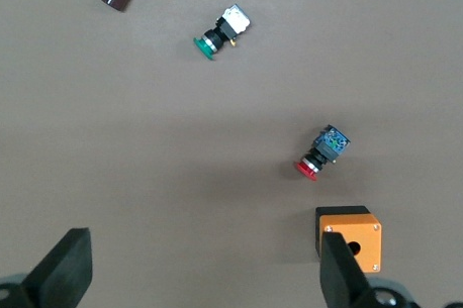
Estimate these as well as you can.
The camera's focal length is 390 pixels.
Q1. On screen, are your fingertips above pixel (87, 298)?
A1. yes

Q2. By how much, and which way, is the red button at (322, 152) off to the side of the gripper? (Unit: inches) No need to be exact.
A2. right by 5 in

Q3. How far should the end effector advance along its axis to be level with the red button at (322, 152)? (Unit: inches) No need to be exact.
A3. 15 in

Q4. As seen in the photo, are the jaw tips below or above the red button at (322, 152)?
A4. below

